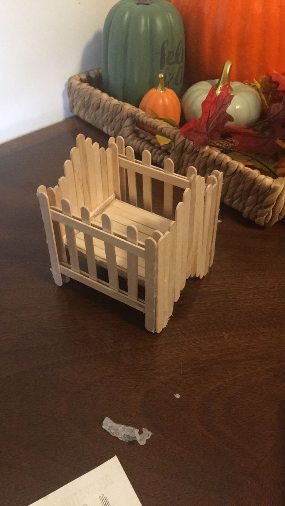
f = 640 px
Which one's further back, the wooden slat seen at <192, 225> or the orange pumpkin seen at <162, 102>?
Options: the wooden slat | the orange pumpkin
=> the orange pumpkin
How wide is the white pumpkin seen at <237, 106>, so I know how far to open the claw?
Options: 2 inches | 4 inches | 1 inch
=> 4 inches
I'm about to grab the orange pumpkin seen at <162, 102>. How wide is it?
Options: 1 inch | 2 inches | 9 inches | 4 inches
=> 2 inches
